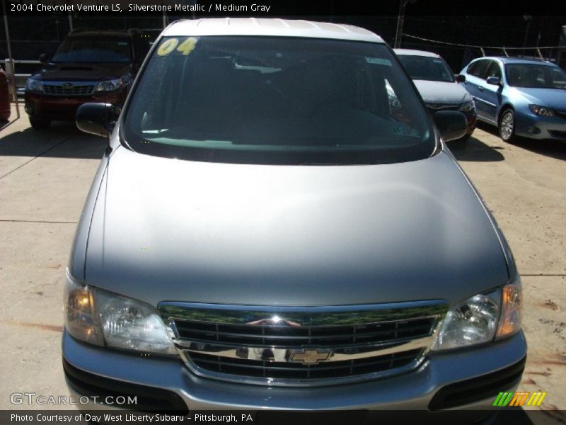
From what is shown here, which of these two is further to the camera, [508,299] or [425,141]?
[425,141]

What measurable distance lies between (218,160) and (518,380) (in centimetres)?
159

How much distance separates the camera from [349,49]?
11.2ft

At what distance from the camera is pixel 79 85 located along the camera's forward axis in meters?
8.93

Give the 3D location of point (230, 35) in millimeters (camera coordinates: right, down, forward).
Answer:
(-310, -1055, 3309)

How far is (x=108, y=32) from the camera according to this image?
10.5 metres

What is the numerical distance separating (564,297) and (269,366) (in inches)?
121

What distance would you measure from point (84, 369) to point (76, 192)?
14.8 ft

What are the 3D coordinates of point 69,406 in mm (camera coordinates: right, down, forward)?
(-1070, 971, 2789)

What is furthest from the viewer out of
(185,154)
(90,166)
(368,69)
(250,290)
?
(90,166)

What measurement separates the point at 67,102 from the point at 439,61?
652 cm

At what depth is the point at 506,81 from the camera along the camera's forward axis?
10.1 metres

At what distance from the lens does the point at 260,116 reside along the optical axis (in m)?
2.99

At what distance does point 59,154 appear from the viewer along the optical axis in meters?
7.89

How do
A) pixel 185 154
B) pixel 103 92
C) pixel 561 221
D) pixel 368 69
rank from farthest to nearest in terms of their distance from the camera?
pixel 103 92 > pixel 561 221 > pixel 368 69 > pixel 185 154

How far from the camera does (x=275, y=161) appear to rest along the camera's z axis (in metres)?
2.65

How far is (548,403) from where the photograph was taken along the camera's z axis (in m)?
2.94

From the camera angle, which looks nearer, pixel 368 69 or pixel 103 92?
pixel 368 69

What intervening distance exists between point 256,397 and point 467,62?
1807cm

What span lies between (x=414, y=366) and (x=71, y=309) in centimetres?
129

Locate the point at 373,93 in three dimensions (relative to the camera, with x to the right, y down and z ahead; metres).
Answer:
(0.56, -0.73, 3.39)

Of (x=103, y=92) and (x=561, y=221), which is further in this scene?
(x=103, y=92)

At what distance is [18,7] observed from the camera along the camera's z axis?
18.1m
